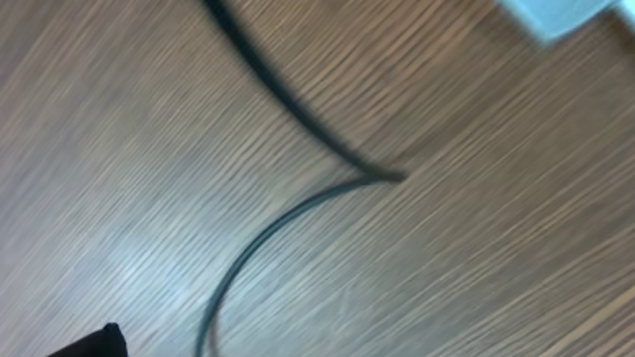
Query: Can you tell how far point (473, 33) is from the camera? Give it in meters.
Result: 0.21
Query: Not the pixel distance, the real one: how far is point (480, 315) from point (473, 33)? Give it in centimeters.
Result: 12
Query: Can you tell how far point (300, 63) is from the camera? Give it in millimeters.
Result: 235
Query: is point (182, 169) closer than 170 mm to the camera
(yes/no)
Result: no
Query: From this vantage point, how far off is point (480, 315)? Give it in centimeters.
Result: 22
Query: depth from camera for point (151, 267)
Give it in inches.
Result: 11
